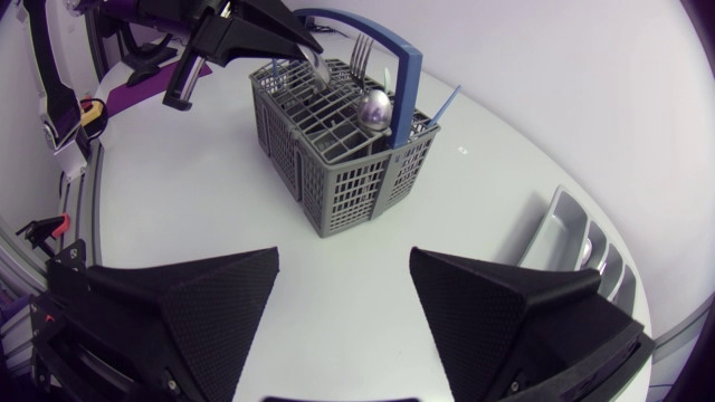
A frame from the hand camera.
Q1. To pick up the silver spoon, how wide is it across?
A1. 28 millimeters

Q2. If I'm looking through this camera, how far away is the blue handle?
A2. 175 millimeters

